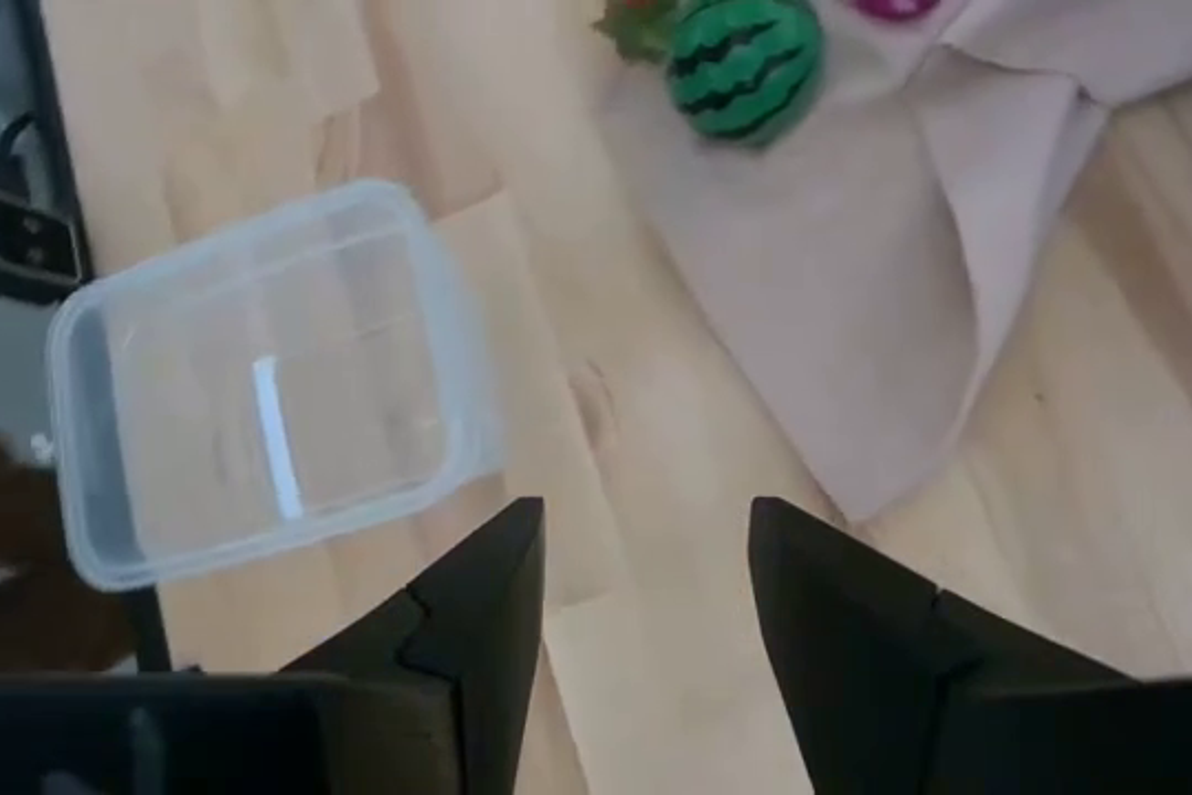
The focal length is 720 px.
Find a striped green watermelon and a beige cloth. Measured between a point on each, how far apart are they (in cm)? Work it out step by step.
Striped green watermelon: pixel (745, 47), depth: about 25.7 cm
Beige cloth: pixel (853, 239), depth: about 29.3 cm
Difference in the image plane: about 8.0 cm
Depth difference = 29.3 - 25.7 = 3.6 cm
Straight-line distance = sqrt(difference in the image plane^2 + depth difference^2) = sqrt(8.0^2 + 3.6^2) = 8.8 cm
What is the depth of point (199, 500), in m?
0.363
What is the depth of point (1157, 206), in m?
0.271
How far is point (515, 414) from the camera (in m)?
0.325
